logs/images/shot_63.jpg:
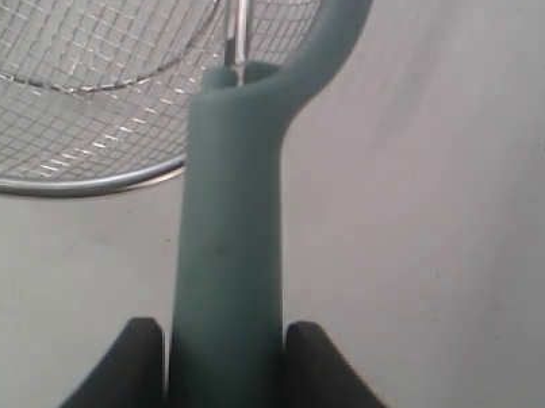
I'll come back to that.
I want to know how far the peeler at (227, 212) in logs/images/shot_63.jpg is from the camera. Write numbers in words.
One hundred eleven millimetres
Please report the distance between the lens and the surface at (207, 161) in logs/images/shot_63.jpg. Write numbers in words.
One hundred fifteen millimetres
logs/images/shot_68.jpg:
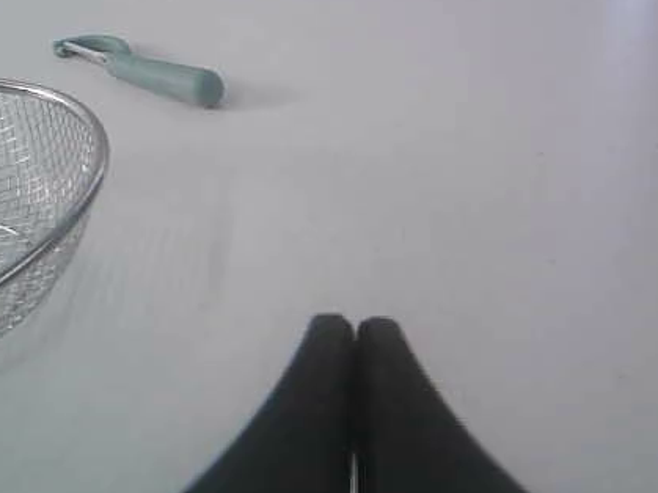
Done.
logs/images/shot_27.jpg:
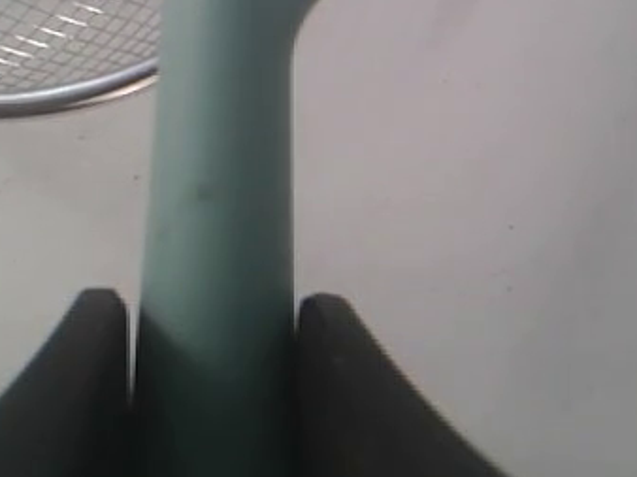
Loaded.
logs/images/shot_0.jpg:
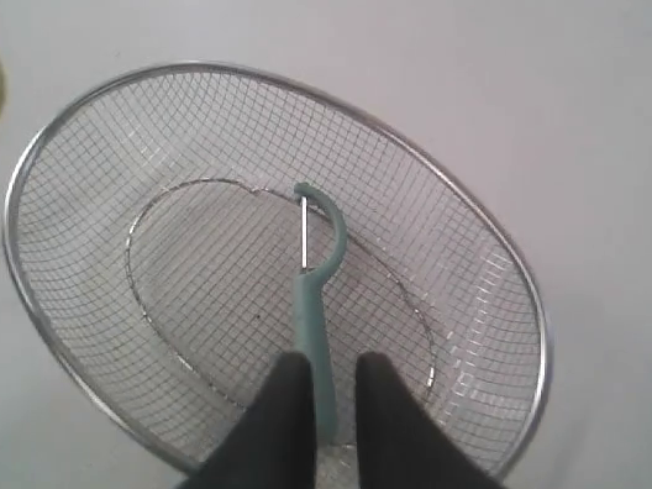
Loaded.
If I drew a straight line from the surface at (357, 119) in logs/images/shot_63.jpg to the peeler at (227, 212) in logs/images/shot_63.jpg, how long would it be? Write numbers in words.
One hundred seventy millimetres
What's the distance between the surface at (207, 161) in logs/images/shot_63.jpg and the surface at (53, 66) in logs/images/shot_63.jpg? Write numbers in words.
One hundred eighty-four millimetres
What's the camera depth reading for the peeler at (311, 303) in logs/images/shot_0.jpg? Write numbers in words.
Three hundred sixty-three millimetres
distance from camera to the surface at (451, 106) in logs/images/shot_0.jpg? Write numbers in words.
Four hundred forty-nine millimetres
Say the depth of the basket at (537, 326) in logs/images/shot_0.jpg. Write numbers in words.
Three hundred twelve millimetres
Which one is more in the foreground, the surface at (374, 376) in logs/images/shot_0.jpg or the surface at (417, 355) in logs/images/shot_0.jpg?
The surface at (374, 376) in logs/images/shot_0.jpg
